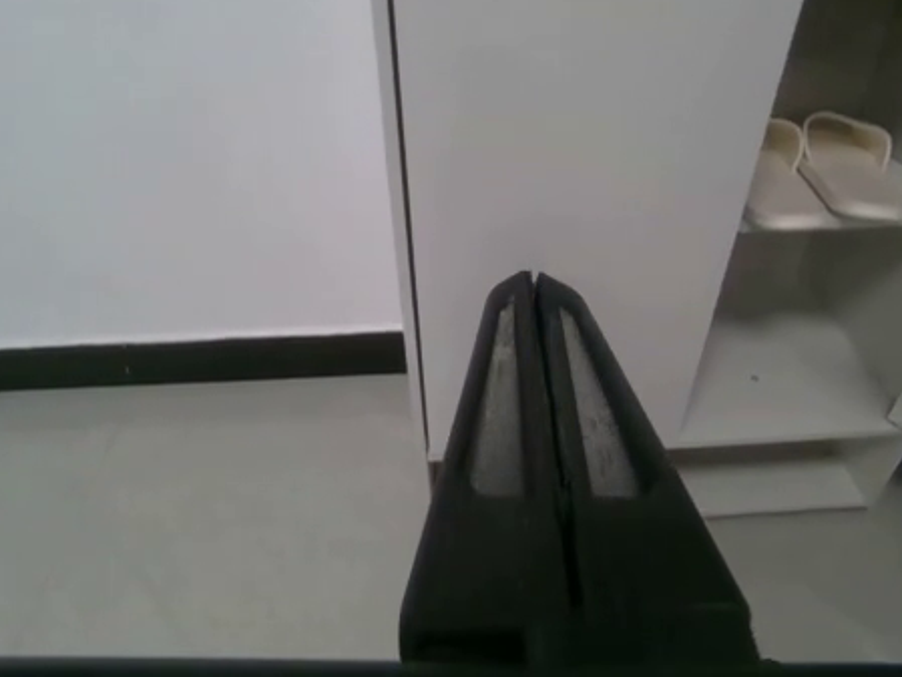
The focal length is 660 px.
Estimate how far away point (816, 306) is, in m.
0.66
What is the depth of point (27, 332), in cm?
69.5
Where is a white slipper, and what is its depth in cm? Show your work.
Pixel: (846, 143)
Edges: (800, 165), (886, 165)
Apparent span = 886 - 800 = 86 px
Real span: about 6.8 cm
Distance = focal length * real span / apparent span = 660 * 6.8 / 86 = 52.2 cm
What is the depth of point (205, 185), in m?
0.61
